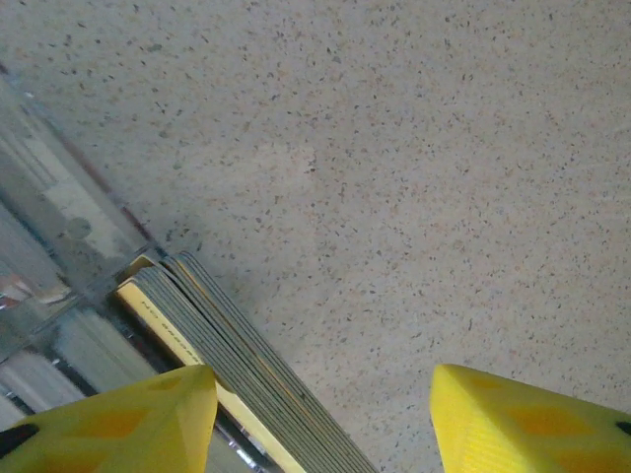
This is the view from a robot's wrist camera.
Question: camera to pixel (235, 258) longer than camera to pixel (577, 149)? (Y/N)
Answer: N

Question: Length of the straight line joining pixel (577, 149) and pixel (369, 107)?
Answer: Around 0.186 metres

Question: pixel (369, 107) further from lens than pixel (196, 31)
(Y/N)
Answer: Y

Question: Judge whether pixel (422, 352) lies more than 0.34 metres away from the camera. (Y/N)
Answer: N

Question: How far is pixel (242, 189) from me, looking through this camera?
Answer: Around 0.211 metres

Question: how far away is pixel (326, 291) from the camera in this shot
Answer: Around 0.229 metres

